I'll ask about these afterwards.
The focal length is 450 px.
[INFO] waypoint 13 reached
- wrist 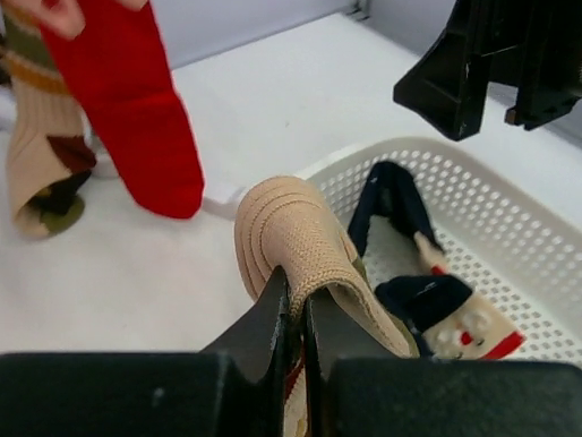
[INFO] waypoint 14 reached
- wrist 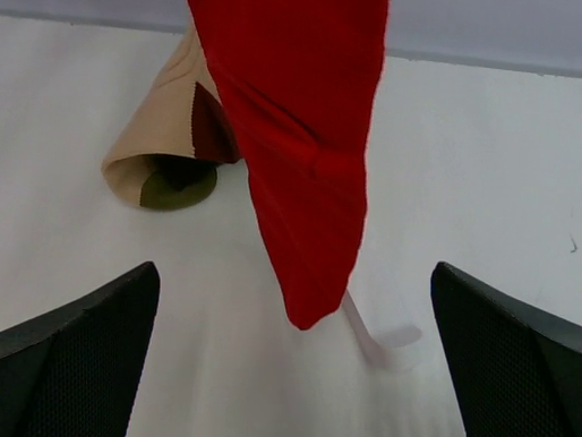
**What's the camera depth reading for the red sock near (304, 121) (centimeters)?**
13.0

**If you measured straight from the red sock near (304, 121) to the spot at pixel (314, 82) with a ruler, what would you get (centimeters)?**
1.3

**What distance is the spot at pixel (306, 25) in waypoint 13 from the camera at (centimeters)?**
78.7

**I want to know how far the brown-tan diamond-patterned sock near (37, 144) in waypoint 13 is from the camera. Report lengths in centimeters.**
42.8

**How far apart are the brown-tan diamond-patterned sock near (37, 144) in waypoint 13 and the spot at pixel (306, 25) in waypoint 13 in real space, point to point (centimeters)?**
52.3

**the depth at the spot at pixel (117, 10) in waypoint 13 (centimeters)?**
29.3

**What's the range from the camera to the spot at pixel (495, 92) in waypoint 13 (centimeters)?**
68.3

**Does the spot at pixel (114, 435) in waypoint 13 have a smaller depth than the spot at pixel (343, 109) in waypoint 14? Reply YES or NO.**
YES

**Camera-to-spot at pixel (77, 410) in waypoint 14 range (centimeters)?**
9.6

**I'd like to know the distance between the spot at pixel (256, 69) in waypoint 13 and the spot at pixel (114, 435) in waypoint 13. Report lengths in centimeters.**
69.8

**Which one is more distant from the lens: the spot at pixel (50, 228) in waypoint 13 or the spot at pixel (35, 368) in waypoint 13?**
spot at pixel (50, 228) in waypoint 13

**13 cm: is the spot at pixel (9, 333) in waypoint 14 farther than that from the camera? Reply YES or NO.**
NO

